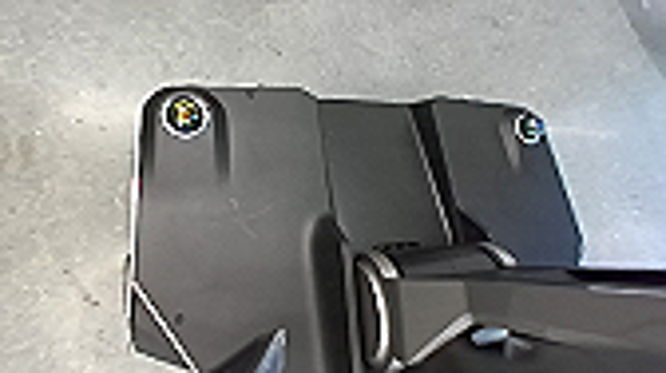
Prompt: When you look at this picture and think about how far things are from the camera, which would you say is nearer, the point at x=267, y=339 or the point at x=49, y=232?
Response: the point at x=267, y=339

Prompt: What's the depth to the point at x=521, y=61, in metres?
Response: 1.084 meters

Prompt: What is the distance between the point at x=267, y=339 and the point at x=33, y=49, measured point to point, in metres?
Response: 0.837 meters

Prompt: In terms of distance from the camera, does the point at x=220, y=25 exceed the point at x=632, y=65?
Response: no

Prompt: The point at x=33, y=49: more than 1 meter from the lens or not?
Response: no

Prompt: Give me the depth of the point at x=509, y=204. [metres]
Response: 0.561 meters

